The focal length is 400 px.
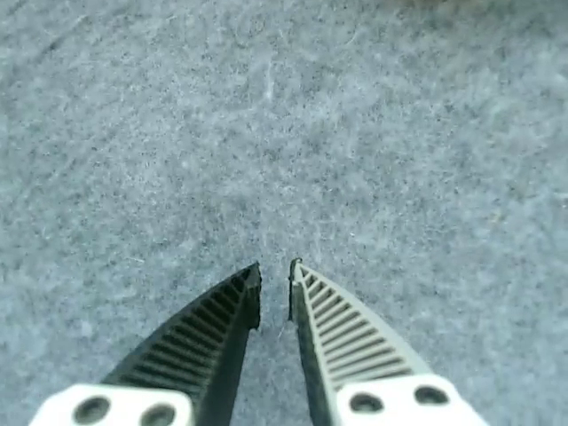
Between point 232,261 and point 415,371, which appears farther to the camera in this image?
point 232,261

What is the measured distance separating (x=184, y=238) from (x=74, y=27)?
101 mm

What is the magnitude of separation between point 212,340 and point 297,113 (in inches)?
3.45

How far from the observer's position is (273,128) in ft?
0.49

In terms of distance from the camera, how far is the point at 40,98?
0.538 ft

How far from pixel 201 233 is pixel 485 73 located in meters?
0.12

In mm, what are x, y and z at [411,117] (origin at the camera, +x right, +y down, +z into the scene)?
(45, -34, 142)

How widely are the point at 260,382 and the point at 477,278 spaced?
8.1 centimetres

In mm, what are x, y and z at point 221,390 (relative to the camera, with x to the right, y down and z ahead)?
(-14, 39, 88)

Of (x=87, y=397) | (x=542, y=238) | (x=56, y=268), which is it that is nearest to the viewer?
(x=87, y=397)

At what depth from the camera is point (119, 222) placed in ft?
0.50

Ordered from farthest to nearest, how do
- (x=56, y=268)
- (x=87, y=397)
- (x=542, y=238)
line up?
(x=56, y=268)
(x=542, y=238)
(x=87, y=397)

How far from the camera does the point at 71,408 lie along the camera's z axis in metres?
0.07

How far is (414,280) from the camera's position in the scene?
136 mm

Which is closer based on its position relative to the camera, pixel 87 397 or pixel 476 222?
pixel 87 397

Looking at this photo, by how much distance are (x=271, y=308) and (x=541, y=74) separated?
123 mm

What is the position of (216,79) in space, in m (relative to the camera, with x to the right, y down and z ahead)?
(-0.026, -0.051, 0.154)

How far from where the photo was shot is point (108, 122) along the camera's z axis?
6.24 inches

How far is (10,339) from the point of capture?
0.505 ft

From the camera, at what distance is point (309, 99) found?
0.483ft

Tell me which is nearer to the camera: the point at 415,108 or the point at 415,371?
the point at 415,371

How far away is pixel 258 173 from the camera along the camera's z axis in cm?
14.7

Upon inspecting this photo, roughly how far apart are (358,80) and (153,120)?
7.9 cm
